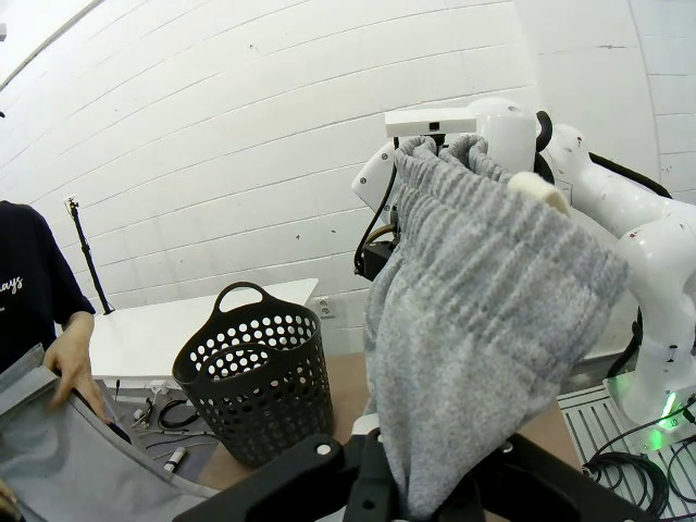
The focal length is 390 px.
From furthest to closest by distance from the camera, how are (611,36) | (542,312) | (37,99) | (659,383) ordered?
1. (37,99)
2. (611,36)
3. (659,383)
4. (542,312)

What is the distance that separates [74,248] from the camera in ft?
6.395

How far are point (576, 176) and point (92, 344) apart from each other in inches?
61.74

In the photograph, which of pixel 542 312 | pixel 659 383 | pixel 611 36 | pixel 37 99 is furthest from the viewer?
pixel 37 99

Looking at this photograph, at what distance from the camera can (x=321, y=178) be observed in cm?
162.5

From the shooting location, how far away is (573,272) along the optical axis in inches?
2.82

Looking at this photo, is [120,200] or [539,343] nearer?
[539,343]

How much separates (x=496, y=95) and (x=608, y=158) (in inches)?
22.15

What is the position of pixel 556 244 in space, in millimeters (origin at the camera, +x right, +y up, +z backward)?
(43, 4, -72)

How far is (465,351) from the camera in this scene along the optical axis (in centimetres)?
7.9

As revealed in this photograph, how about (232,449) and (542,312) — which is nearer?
(542,312)

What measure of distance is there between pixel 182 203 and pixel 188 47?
74.6cm

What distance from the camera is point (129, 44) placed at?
1.501m

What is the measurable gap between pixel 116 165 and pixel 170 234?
47.4cm

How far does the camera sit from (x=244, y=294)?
137.1 centimetres

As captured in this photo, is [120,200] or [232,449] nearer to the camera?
[232,449]

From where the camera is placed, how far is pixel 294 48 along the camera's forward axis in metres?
1.458

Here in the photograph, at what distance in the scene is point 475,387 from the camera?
0.077 meters

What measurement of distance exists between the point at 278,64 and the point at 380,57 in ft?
1.389

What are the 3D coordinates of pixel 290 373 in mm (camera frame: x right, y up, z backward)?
(-74, -143, -503)

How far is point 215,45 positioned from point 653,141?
1.990 m

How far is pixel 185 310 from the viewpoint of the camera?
1.355m

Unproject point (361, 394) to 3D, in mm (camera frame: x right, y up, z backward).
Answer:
(27, -238, -702)
